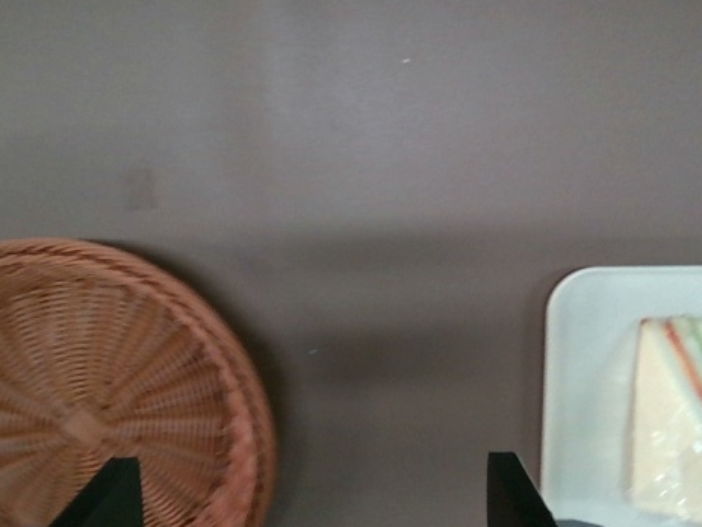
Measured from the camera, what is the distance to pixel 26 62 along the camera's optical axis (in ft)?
1.348

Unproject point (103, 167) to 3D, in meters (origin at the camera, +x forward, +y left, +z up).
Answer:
(0.423, 0.179, 0.070)

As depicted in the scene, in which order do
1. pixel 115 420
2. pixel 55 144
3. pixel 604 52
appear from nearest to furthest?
pixel 604 52 → pixel 55 144 → pixel 115 420

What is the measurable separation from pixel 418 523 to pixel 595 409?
0.162 m

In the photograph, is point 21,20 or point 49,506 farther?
point 49,506

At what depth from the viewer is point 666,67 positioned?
1.286 ft

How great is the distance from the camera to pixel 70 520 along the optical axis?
0.360 feet

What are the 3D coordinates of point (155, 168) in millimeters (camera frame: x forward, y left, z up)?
(422, 141, 69)

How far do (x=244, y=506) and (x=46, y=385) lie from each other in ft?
0.590

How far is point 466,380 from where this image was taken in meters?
0.441

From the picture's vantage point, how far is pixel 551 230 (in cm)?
41.7

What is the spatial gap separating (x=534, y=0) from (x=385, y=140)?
0.447 feet

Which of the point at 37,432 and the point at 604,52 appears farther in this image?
the point at 37,432

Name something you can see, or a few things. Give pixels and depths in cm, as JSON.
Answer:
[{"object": "tray", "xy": [592, 332], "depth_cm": 42.2}, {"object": "basket", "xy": [47, 391], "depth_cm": 44.7}]

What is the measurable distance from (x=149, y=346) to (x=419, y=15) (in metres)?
0.304

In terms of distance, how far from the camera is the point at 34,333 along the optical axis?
1.433 ft

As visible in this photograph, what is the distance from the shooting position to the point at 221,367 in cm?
38.2

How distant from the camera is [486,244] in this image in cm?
42.1
